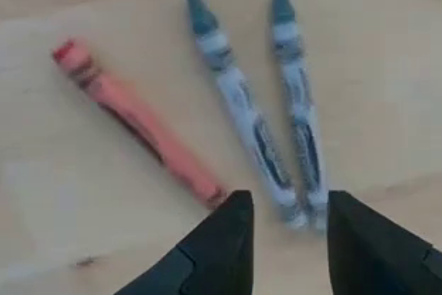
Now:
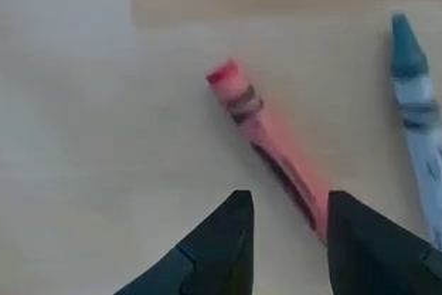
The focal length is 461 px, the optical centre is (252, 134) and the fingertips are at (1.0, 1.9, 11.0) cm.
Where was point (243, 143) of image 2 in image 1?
[91, 105]
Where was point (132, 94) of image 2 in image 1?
out of view
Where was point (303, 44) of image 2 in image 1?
[123, 19]
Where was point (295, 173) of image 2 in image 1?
[138, 122]
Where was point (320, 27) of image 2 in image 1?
[133, 5]
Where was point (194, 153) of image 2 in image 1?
[53, 120]
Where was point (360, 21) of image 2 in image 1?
out of view
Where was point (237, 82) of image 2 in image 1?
[77, 56]
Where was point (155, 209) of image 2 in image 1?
[28, 175]
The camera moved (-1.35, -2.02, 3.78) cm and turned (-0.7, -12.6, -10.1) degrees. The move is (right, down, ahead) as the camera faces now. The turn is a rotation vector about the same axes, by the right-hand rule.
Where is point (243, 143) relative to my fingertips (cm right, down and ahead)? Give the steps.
In image 1: (91, 105)
Lens distortion: small
Without the rotation = (91, 105) rotated by (0.7, 12.6, 10.1) degrees = (205, 83)
Parallax in y = 83 - 143 = -60 px
Pixels from centre = 83 - 134 = -51 px
Depth = (focal length * move down - pixels from centre * move ahead) / parallax = (461 * (-2.02) - (-51) * 3.78) / (-60) = (-931.22 - (-192.78)) / (-60) = -738.44 / (-60) = 12.3 cm
Right of the camera = (x - centre x) * depth / focal length = (243 - 252) * 12.3 / 461 = -0.2 cm
Down from the camera = (y - centre y) * depth / focal length = (143 - 134) * 12.3 / 461 = 0.2 cm
From the fingertips = (right, down, depth) - fingertips = (-0.2, 0.2, 12.3) - (1.0, 1.9, 11.0) = (-1.2, -1.7, 1.3) cm
If I closed now, would that point be between the fingertips? no
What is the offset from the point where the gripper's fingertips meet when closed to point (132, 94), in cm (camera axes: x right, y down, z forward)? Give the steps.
In image 1: out of view, so can't triangulate
Depth ≈ 12.2 cm
Right of the camera = (x - centre x) * depth / focal length = (132 - 252) * 12.2 / 461 = -3.2 cm
Down from the camera = (y - centre y) * depth / focal length = (94 - 134) * 12.2 / 461 = -1.1 cm
From the fingertips = (right, down, depth) - fingertips = (-3.2, -1.1, 12.2) - (1.0, 1.9, 11.0) = (-4.2, -3.0, 1.2) cm
If I closed now, would that point be between the fingertips? no
